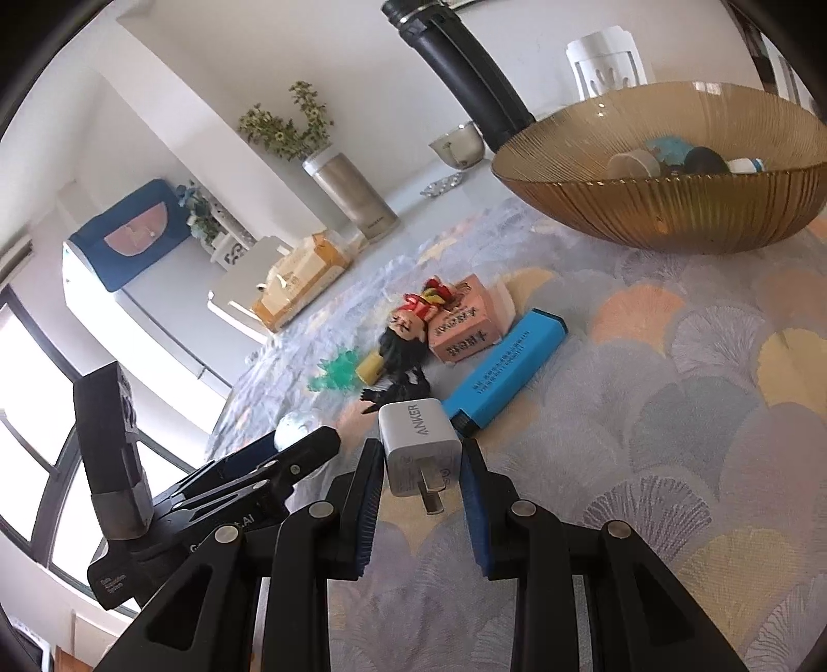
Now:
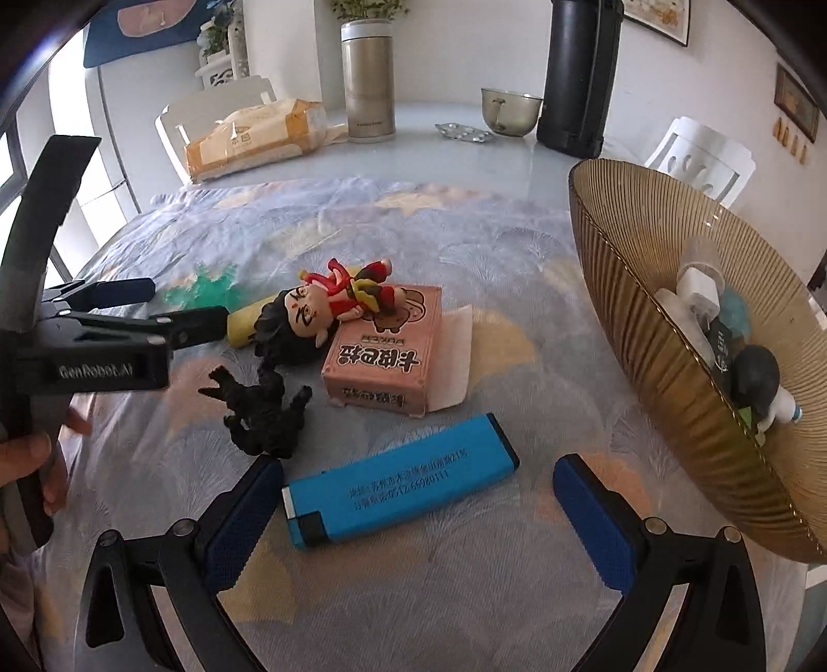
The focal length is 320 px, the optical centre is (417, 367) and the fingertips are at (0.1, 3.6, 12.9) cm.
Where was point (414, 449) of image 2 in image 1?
[499, 349]
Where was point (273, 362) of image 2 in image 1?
[400, 369]
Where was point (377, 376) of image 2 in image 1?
[460, 328]
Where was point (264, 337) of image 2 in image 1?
[387, 354]
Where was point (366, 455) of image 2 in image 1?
[475, 369]
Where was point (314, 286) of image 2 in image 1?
[402, 311]
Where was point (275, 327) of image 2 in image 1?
[391, 343]
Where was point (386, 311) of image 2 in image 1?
[449, 300]
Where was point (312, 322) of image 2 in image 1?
[411, 327]
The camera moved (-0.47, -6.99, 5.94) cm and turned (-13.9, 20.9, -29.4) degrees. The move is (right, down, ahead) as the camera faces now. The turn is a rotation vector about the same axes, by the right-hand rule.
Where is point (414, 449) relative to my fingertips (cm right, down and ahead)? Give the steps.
In image 1: (499, 349)
Lens distortion: small
Without the rotation = (499, 349) rotated by (13.9, -20.9, 29.4) degrees = (404, 287)
Disparity in y = 287 - 449 = -162 px
Pixels from centre = 287 - 367 = -80 px
Depth = (focal length * move down - pixels from centre * move ahead) / disparity = (320 * (-6.99) - (-80) * 5.94) / (-162) = (-2236.8 - (-475.2)) / (-162) = -1761.6 / (-162) = 10.9 cm
Right of the camera = (x - centre x) * depth / focal length = (414 - 417) * 10.9 / 320 = -0.1 cm
Down from the camera = (y - centre y) * depth / focal length = (449 - 367) * 10.9 / 320 = 2.8 cm
Offset = (right, down, depth) - fingertips = (-0.1, 2.8, 10.9) - (0.1, 3.6, 12.9) = (-0.2, -0.8, -2.0) cm
Would closing now pinch that exact spot? maybe
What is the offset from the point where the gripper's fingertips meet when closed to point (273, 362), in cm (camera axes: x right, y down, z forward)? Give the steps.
In image 1: (400, 369)
Lens distortion: small
Without the rotation = (400, 369) rotated by (13.9, -20.9, 29.4) degrees = (300, 247)
Disparity in y = 247 - 362 = -115 px
Pixels from centre = 247 - 367 = -120 px
Depth = (focal length * move down - pixels from centre * move ahead) / disparity = (320 * (-6.99) - (-120) * 5.94) / (-115) = (-2236.8 - (-712.8)) / (-115) = -1524 / (-115) = 13.3 cm
Right of the camera: about -6.4 cm
Down from the camera: about -0.2 cm
Offset = (right, down, depth) - fingertips = (-6.4, -0.2, 13.3) - (0.1, 3.6, 12.9) = (-6.5, -3.8, 0.4) cm
Would closing now pinch that exact spot? no
